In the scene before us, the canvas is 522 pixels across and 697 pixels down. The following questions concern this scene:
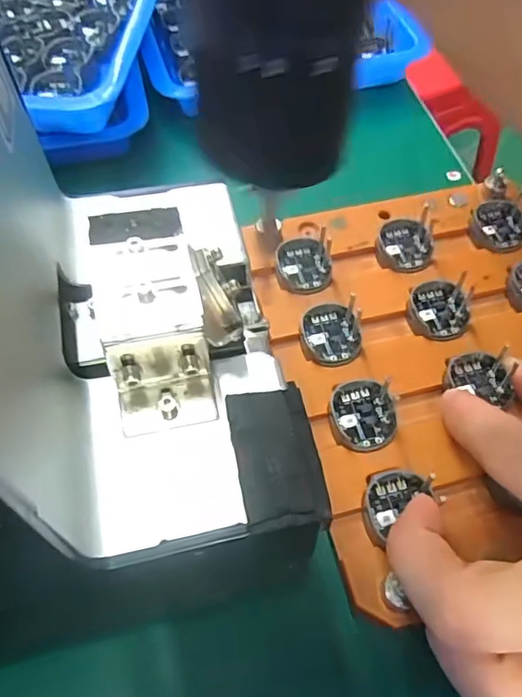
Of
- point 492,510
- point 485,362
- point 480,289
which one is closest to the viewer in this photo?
point 492,510

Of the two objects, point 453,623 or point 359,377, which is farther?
point 359,377

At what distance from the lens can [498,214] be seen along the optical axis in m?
0.28

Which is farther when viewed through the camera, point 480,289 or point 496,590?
point 480,289

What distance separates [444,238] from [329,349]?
0.09m

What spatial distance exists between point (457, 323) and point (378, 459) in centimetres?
7.4

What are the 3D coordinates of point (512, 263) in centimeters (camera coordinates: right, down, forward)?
(11.9, -4.0, 26.1)

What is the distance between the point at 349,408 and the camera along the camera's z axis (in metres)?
0.22

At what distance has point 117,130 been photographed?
30.2 cm

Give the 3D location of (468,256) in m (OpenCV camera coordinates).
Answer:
(0.100, -0.044, 0.268)

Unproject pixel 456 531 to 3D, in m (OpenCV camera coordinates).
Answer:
(0.071, 0.066, 0.196)

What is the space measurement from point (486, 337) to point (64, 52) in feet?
0.87

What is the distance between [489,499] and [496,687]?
0.07m

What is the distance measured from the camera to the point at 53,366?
0.16 metres

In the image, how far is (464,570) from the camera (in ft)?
0.49

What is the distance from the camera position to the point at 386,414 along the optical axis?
0.708 ft

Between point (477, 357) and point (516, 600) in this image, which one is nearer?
point (516, 600)

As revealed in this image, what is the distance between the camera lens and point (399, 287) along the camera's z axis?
0.26m

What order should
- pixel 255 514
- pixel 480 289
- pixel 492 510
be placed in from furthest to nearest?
pixel 480 289 > pixel 492 510 > pixel 255 514

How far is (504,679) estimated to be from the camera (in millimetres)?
141

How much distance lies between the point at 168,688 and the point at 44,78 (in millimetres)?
288

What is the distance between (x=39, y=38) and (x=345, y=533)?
0.30 m

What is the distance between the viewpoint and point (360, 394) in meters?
0.22
